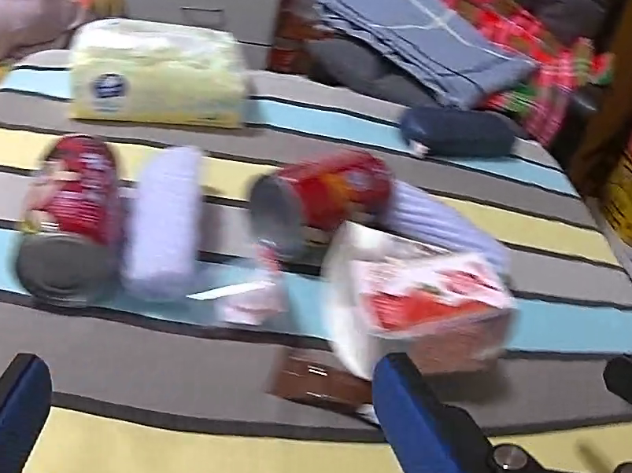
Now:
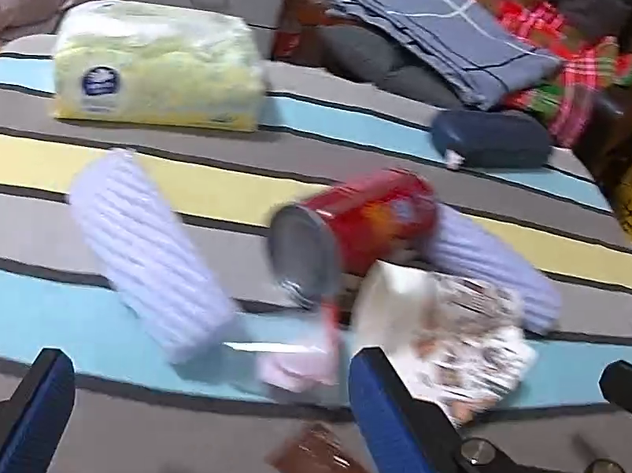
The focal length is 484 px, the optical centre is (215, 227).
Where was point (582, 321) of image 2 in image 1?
[539, 283]
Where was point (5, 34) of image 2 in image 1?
[17, 52]
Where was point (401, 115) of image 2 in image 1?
[371, 113]
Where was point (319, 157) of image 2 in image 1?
[296, 148]
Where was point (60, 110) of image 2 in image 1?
[75, 111]
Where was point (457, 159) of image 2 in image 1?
[422, 149]
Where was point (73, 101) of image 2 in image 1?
[86, 103]
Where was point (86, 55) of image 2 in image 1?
[97, 64]
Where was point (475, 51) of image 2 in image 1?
[453, 58]
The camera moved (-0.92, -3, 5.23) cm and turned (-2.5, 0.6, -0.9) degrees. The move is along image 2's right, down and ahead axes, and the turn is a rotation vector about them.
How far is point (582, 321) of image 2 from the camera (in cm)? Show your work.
In image 1: (539, 283)
Lens distortion: too large to triangulate
Depth ≈ 24.9 cm
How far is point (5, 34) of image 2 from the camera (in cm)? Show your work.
In image 1: (17, 52)
Lens distortion: too large to triangulate
Depth ≈ 61.8 cm
